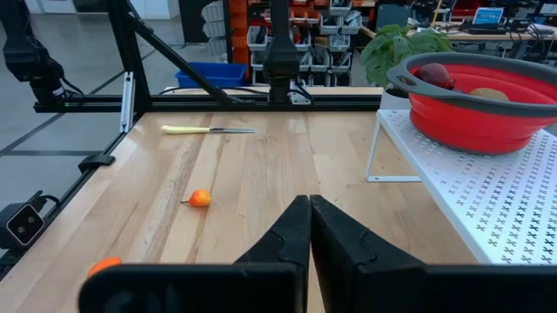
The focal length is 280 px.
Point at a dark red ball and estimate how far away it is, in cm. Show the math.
Position in the image: (435, 75)
Edges: (420, 67), (453, 81)
Apparent size = √((453 - 420)² + (81 - 67)²) = 36 px
Actual size ≈ 4.5 cm
Distance from the camera = focal length · actual size / apparent size = 280 · 4.5 / 36 = 35.0 cm
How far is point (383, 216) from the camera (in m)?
0.44
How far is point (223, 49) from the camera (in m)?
2.63
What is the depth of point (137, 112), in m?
0.72
